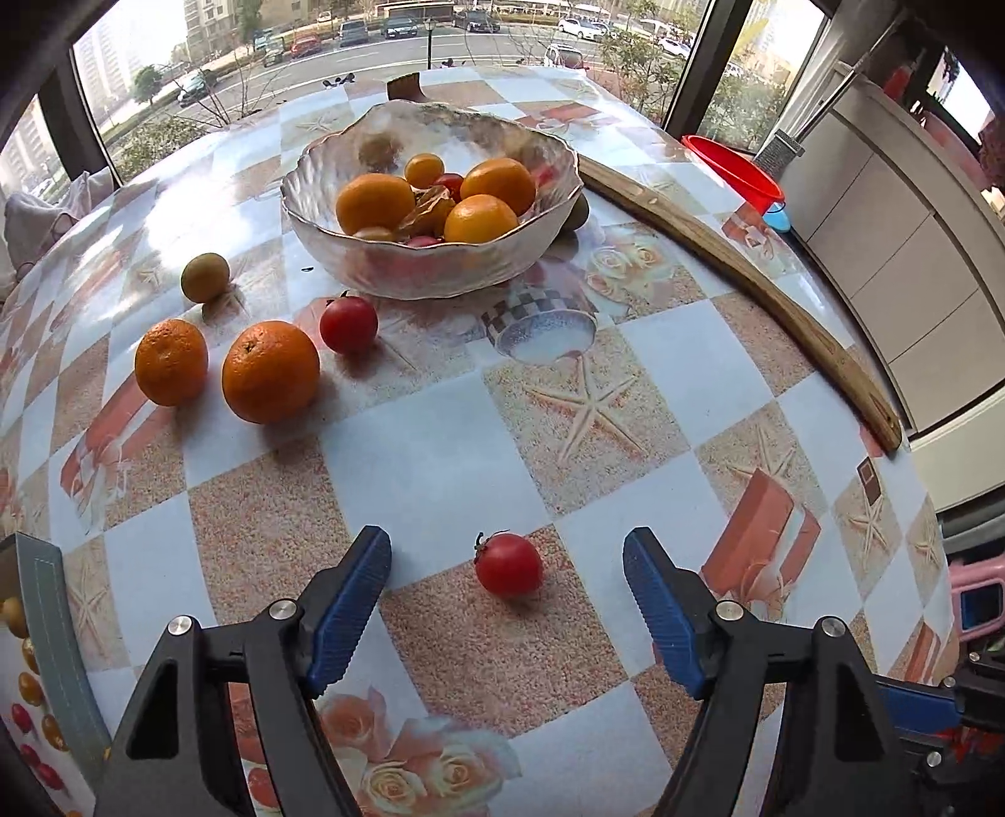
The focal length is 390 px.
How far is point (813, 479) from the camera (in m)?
0.147
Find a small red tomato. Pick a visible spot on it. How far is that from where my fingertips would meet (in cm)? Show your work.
Where the fingertips would meet: at (505, 530), depth ≈ 13.1 cm
Small red tomato: at (509, 564), depth ≈ 10.8 cm
Forward = object depth - fingertip depth = 10.8 - 13.1 = -2.3 cm
Right of the fingertips ≈ 0.1 cm
Down from the fingertips ≈ 0.4 cm
Total distance = sqrt(forward^2 + right^2 + down^2) = sqrt((-2.3)^2 + 0.1^2 + 0.4^2) = 2.3 cm
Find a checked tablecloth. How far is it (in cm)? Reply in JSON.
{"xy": [439, 452], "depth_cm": 13.5}
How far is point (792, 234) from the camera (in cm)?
107.4
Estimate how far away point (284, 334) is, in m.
0.114
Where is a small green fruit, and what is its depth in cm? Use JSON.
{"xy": [204, 276], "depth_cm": 13.6}
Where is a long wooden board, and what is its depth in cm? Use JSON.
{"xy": [748, 282], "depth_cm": 17.8}
